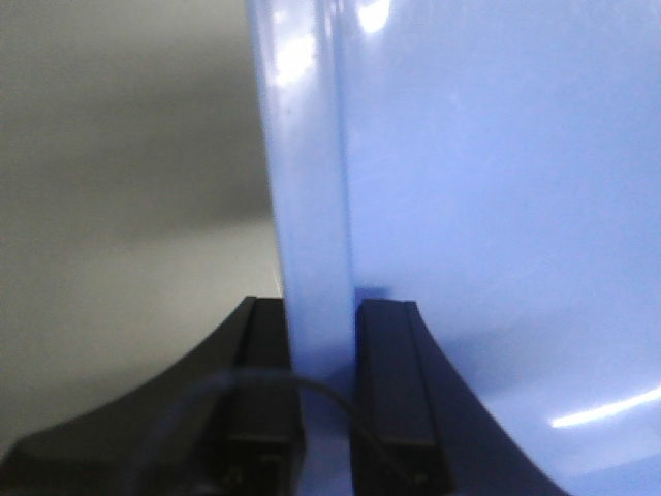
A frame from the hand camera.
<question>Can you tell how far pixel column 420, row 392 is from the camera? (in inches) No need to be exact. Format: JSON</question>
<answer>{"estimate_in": 3}</answer>
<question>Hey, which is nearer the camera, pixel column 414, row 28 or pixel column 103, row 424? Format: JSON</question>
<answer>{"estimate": "pixel column 103, row 424"}</answer>
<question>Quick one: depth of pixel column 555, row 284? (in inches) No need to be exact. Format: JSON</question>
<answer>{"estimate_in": 6}</answer>
